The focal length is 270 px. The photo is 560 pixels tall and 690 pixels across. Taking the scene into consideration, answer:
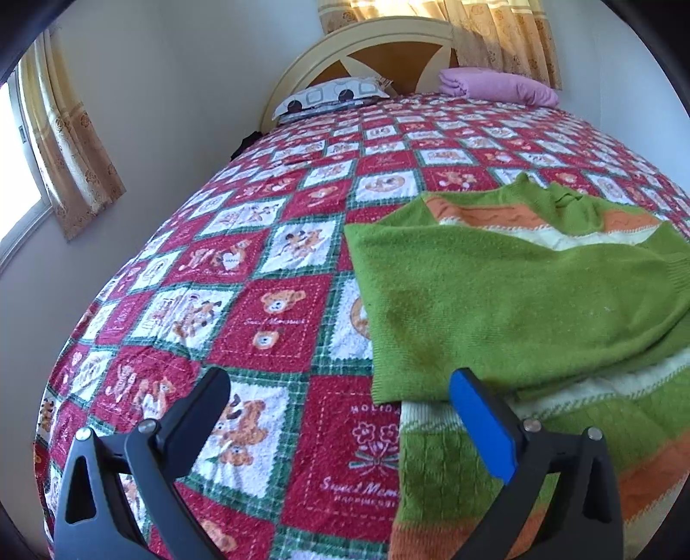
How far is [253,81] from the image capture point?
1216 millimetres

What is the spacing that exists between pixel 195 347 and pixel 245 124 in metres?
1.773

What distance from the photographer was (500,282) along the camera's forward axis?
5.84 inches

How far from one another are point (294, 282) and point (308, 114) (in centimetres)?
122.3

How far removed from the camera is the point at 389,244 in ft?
0.640

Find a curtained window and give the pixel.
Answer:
(26, 172)

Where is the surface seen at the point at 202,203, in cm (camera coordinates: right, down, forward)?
(-28.5, -19.3, 48.6)

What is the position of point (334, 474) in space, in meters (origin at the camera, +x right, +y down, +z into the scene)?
(-0.002, 0.092, 0.113)

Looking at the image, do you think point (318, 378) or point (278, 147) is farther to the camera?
point (278, 147)

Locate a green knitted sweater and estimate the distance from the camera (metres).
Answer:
(518, 310), 0.130 metres

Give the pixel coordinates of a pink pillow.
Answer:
[500,86]

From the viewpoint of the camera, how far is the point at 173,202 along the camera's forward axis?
4.150ft

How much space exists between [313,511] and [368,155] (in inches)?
18.67

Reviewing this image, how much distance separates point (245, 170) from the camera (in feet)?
1.991

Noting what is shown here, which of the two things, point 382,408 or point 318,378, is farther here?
point 318,378

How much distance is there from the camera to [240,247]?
0.300m

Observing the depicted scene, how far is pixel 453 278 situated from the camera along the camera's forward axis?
16.2 cm

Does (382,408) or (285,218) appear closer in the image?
(382,408)

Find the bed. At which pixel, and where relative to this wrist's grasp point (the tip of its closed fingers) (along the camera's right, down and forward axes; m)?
(259, 310), offset (-0.065, -0.021, 0.086)

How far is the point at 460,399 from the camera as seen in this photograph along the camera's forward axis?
0.094m

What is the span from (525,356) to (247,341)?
0.611 feet

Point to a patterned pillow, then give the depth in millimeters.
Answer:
(332,97), 1005 millimeters
